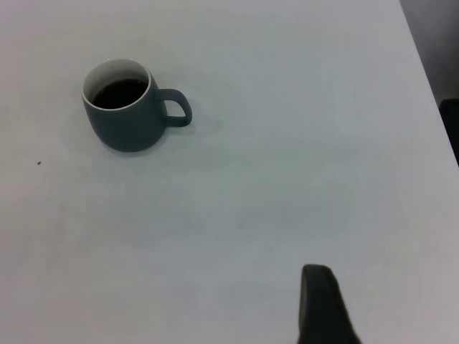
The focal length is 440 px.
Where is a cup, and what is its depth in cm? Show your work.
Pixel: (125, 115)
Edge pixels: (108, 61), (156, 142)
Span in pixels = √((156 - 108)² + (142 - 61)²) = 94 px
Real span ≈ 11.6 cm
Depth = focal length · real span / span in pixels = 440 · 11.6 / 94 = 54.3 cm
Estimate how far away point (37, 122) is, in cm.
59.1
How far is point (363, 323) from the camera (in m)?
0.457
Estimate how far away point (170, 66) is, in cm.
64.1
